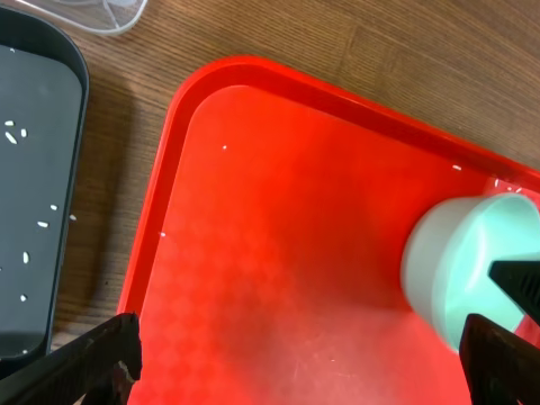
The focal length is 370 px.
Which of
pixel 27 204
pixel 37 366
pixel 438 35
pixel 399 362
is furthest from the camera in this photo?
pixel 399 362

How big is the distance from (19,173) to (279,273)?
161 millimetres

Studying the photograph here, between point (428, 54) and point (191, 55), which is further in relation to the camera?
point (428, 54)

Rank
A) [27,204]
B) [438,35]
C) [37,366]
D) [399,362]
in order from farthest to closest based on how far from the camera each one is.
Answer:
[399,362] > [438,35] > [27,204] > [37,366]

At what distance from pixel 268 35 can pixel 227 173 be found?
90mm

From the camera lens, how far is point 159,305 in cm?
23.5

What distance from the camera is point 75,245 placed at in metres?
0.218

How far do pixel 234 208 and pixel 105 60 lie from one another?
110 millimetres

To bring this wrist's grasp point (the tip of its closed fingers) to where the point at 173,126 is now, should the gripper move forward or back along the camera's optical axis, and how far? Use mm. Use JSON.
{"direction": "forward", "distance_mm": 114}

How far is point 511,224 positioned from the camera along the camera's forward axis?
26.5 cm

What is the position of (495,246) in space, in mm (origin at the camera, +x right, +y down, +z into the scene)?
(183, 36, 279)

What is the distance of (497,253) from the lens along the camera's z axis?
0.279 metres

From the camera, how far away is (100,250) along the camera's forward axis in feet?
0.730

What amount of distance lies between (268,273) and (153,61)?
15.0 cm

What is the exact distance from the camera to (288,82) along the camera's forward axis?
22.3cm

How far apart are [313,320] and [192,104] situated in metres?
0.171

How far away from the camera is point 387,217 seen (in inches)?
10.71

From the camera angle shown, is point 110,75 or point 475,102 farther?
point 475,102

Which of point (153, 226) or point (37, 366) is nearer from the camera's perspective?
point (37, 366)

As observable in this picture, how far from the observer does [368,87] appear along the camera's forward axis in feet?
0.833

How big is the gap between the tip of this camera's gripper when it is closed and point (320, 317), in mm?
184

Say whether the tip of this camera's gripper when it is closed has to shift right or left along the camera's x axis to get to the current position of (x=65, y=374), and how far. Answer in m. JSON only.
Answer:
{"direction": "left", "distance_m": 0.046}

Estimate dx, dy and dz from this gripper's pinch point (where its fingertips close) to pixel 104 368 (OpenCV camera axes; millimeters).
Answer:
(-44, 2, -12)

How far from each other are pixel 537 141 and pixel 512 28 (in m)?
0.102

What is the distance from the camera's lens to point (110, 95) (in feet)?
0.692

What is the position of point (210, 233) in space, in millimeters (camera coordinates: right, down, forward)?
(-37, 20, 237)

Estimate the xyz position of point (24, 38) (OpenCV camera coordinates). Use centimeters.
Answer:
(-11.5, -7.7, 18.1)
